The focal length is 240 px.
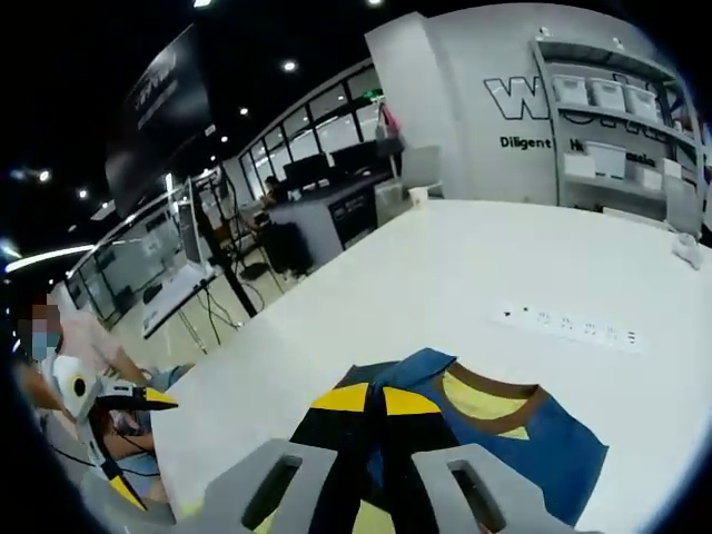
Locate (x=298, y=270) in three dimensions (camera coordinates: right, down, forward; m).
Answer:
(-0.785, -0.085, 2.558)

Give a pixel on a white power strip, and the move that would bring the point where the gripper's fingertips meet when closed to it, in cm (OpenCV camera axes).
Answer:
[567, 322], offset (28.5, 1.0, 12.6)

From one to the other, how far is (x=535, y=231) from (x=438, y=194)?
58.77 inches

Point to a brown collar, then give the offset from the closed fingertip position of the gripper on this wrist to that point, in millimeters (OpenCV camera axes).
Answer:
(488,406), offset (119, 84, 78)

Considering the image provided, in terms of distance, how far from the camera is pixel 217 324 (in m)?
2.08

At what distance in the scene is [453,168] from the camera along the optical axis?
6.679ft

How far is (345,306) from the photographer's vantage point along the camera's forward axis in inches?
17.79

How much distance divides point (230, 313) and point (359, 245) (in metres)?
2.16

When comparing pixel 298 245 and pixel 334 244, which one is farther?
pixel 298 245

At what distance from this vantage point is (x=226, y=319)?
6.910 feet

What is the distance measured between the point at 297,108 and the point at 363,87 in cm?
164.1

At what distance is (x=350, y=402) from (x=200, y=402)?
40.7cm

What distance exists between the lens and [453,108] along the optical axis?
1.72 m

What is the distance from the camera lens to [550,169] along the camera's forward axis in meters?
1.57

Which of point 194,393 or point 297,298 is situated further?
point 297,298

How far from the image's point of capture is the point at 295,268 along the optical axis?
2622mm

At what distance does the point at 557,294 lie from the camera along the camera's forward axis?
30.7 centimetres

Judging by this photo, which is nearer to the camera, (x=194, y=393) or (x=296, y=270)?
(x=194, y=393)

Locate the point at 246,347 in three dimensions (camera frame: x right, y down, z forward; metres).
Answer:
(-0.247, 0.140, 0.416)
